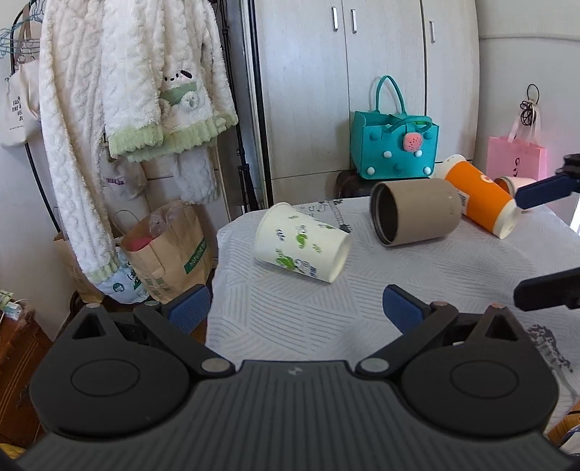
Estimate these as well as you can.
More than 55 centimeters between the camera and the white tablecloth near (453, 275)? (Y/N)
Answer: N
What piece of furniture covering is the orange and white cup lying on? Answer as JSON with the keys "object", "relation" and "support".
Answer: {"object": "orange and white cup", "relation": "on", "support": "tablecloth"}
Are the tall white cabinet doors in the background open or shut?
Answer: The tall white cabinet doors are shut.
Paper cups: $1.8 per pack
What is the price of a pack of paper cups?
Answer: A pack of paper cups costs $1.8.
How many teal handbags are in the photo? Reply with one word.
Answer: One
